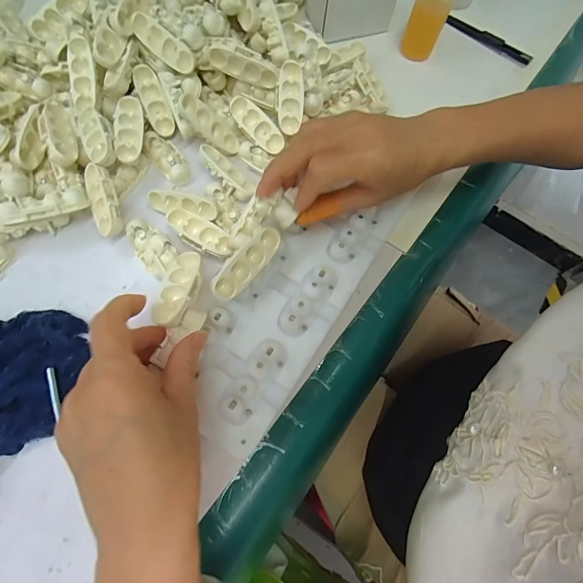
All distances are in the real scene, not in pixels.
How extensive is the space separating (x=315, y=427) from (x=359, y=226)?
16.5cm

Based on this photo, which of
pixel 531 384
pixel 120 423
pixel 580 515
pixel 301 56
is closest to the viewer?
pixel 120 423

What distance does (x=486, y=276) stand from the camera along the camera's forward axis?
1.275m

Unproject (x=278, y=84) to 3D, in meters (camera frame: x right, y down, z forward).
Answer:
(-0.012, -0.189, 0.335)

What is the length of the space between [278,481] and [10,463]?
18.4 cm

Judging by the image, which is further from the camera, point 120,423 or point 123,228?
point 123,228

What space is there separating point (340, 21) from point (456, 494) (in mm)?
464

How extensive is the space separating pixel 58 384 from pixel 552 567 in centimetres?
31.9

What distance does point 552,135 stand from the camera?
0.291m

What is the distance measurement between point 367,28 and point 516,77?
0.186 meters

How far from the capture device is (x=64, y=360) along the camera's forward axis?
0.272m

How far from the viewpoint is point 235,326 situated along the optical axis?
279 mm

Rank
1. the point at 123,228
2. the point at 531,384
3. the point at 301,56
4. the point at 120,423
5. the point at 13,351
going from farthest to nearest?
the point at 301,56
the point at 123,228
the point at 13,351
the point at 531,384
the point at 120,423

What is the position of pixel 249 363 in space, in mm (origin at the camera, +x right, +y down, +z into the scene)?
(-30, 52, 264)

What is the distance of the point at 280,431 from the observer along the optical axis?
0.270m

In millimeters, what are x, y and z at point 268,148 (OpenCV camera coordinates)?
(-22, -133, 342)

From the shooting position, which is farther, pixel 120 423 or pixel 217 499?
pixel 217 499

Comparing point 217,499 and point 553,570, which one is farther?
point 217,499

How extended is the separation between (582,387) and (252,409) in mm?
208

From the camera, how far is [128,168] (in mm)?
329

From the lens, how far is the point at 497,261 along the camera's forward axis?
4.196 feet

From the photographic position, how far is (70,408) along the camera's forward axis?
171mm

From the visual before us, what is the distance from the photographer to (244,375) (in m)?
0.260
